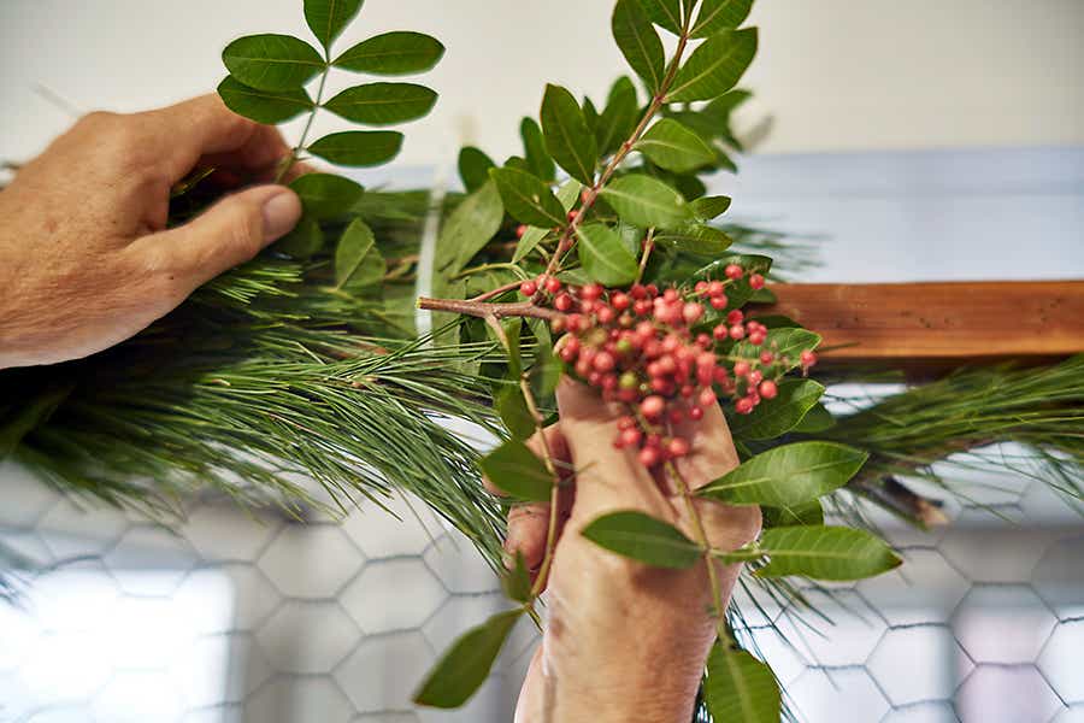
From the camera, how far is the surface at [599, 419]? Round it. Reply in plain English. It's roughly 36 cm from the lens.
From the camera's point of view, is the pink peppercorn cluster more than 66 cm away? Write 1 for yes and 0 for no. 0
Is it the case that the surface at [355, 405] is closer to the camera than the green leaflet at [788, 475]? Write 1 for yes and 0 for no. 0
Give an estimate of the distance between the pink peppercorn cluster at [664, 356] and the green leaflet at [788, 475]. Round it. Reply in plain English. Best guess: 5 cm.
